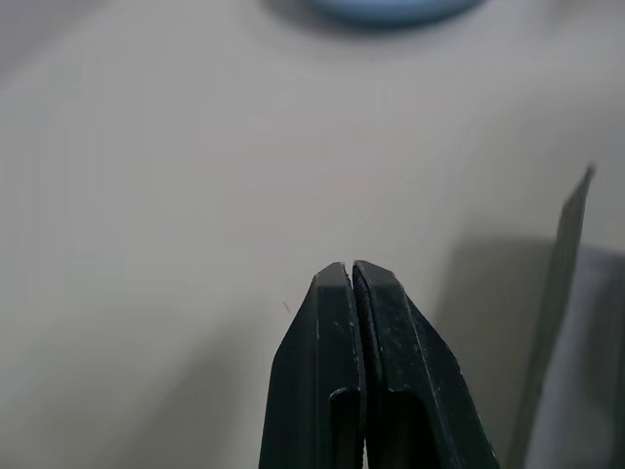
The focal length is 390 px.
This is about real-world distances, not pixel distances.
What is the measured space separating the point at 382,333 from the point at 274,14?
0.272 m

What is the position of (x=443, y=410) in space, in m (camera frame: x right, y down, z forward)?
(0.019, 0.026, 0.057)

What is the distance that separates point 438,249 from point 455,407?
0.117 metres

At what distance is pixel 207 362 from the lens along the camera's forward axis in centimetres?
14.6

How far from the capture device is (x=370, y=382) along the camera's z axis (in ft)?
0.210

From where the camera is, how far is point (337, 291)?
0.253ft

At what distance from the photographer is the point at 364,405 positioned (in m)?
0.060

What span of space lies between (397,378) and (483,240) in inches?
4.88

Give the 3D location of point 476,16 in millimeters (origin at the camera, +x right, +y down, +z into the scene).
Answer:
(102, -140, 239)

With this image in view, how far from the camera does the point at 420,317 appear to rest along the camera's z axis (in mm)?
72

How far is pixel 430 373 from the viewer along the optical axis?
6.1 cm

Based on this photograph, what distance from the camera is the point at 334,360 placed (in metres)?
0.063

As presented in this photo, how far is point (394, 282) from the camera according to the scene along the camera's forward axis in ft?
0.259

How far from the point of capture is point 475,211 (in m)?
0.174

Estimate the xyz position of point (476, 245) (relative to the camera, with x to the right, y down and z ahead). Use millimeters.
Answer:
(70, 4, 165)
